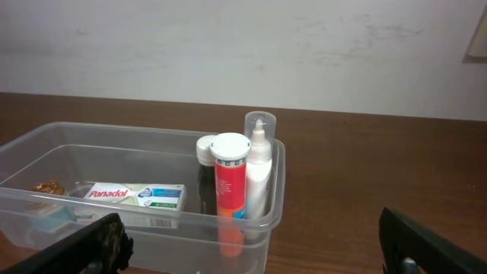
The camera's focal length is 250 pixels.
<question>closer to the fingers: the dark bottle seen at (207, 189) or the container seen at (73, 153)
1) the container
2) the dark bottle</question>
<answer>2</answer>
